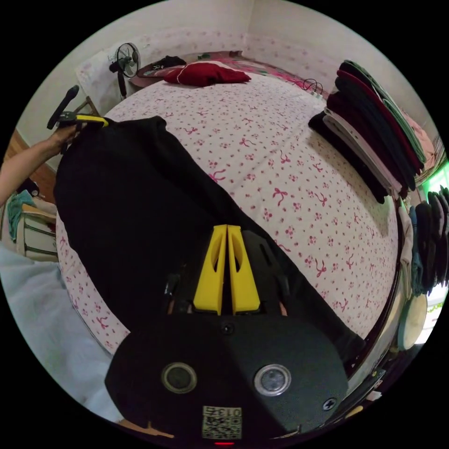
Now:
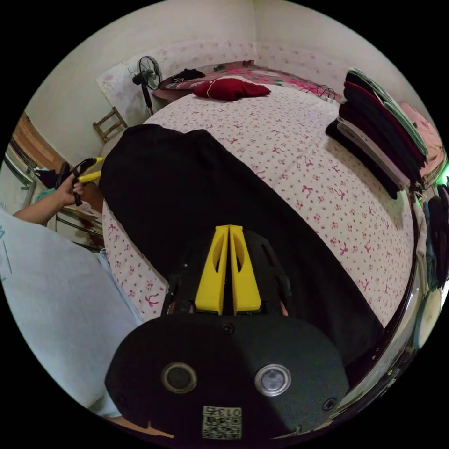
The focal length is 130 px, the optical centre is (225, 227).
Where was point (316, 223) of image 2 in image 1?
[288, 239]
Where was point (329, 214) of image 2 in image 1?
[305, 226]
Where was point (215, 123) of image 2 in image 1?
[177, 111]
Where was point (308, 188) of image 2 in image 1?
[282, 191]
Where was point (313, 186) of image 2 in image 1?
[288, 190]
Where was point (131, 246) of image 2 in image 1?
[77, 262]
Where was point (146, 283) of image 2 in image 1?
[94, 304]
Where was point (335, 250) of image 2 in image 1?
[310, 272]
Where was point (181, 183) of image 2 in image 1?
[121, 189]
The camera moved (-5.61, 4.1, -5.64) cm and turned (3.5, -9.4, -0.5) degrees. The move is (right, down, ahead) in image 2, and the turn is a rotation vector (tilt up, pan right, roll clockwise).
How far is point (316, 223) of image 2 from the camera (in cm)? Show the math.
Same point in image 1: (288, 239)
Lens distortion: too large to triangulate
Depth ~ 24.1 cm
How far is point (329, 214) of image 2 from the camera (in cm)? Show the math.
Same point in image 1: (305, 226)
Lens distortion: too large to triangulate
Depth ~ 24.3 cm
